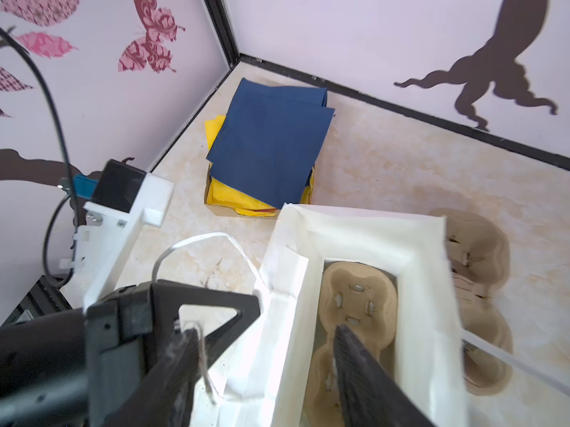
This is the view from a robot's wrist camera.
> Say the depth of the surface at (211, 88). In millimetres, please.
Maybe 694 millimetres.
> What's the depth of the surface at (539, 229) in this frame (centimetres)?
It's about 41.5 centimetres away.
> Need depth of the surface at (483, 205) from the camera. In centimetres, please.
Its depth is about 43.9 centimetres.
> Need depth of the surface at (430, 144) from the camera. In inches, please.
Roughly 19.3 inches.
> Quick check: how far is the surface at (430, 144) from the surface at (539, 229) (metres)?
Somewhere around 0.204 metres.
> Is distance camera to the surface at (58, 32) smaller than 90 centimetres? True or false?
True.
